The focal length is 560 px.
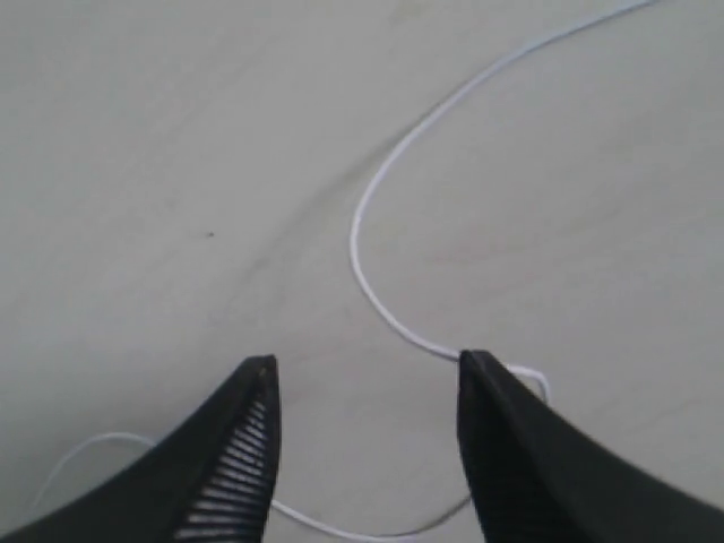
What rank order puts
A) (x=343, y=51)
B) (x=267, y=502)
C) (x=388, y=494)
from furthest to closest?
(x=388, y=494) → (x=343, y=51) → (x=267, y=502)

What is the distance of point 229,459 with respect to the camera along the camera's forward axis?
3.32 inches

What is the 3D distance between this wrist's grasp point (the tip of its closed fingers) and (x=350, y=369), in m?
0.06

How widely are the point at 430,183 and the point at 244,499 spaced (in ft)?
0.31

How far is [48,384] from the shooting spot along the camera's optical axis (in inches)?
7.77

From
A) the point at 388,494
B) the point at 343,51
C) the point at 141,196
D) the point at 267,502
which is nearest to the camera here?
the point at 267,502

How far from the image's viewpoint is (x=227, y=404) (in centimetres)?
9.4

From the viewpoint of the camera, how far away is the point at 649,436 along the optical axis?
169 mm

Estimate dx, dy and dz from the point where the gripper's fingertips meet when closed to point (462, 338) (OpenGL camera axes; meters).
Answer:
(0.029, 0.004, -0.048)

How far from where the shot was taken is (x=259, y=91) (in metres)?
0.15

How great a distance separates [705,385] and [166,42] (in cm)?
17.9

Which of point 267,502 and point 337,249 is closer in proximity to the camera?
point 267,502

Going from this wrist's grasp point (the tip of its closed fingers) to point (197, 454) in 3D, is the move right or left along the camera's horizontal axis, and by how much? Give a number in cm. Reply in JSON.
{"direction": "left", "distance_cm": 2.5}

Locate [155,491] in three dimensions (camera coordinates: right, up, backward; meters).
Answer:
(-0.025, -0.030, -0.070)

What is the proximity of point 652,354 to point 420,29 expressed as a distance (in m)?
0.11

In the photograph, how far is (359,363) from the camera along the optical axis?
176 mm

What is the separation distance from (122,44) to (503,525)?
0.15 metres

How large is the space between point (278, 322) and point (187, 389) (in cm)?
4.3

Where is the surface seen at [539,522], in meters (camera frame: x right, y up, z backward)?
(0.023, -0.036, -0.072)

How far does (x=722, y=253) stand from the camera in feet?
0.49

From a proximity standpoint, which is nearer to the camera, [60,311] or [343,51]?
[343,51]

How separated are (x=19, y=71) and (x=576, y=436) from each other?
0.559 ft

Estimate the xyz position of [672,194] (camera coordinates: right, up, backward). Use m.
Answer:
(0.081, 0.014, -0.146)

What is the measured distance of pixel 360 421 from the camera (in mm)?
183

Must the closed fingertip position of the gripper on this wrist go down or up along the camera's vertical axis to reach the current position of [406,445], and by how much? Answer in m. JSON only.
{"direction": "down", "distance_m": 0.033}

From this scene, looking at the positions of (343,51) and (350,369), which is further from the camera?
(350,369)

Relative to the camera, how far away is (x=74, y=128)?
16.5 cm
